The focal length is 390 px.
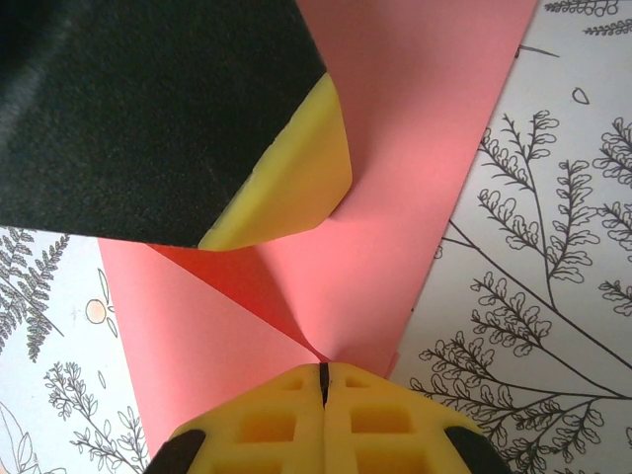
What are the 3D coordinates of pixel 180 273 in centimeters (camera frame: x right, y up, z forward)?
(-4.1, -1.1, 11.4)

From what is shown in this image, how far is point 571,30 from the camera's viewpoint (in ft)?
0.279

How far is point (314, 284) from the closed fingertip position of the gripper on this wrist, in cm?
2.4

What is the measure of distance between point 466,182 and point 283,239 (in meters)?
0.048

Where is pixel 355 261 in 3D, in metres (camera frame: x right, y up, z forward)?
(0.009, -0.006, 0.097)

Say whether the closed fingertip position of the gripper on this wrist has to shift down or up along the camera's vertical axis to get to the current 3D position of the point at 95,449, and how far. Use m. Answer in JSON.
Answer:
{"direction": "down", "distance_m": 0.032}

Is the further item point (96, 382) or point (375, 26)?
point (96, 382)

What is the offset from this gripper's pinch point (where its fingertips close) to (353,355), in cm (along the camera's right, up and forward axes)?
(0.7, 0.6, 0.3)

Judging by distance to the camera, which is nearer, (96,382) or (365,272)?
(365,272)

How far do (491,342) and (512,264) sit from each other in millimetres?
18

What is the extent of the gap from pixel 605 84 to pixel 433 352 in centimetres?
7.0

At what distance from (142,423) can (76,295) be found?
1.84 inches

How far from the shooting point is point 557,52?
86 mm

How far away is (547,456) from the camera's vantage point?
0.082m

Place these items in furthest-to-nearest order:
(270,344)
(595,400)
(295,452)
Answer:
1. (270,344)
2. (595,400)
3. (295,452)

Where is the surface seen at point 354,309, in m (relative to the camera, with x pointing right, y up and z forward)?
(0.009, -0.018, 0.097)

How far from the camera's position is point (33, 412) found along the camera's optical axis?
130 millimetres

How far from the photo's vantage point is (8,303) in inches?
5.35

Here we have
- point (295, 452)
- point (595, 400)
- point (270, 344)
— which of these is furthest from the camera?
point (270, 344)

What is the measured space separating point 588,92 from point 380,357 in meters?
0.076

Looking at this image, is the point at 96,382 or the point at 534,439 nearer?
the point at 534,439

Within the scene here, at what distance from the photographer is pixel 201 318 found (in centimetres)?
11.1

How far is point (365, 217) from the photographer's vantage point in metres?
0.097

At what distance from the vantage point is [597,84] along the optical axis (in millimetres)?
83

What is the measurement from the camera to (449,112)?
0.092 metres

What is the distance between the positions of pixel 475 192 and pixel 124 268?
0.340 ft

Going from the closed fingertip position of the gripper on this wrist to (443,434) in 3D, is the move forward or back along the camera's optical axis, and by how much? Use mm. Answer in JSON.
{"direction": "back", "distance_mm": 33}
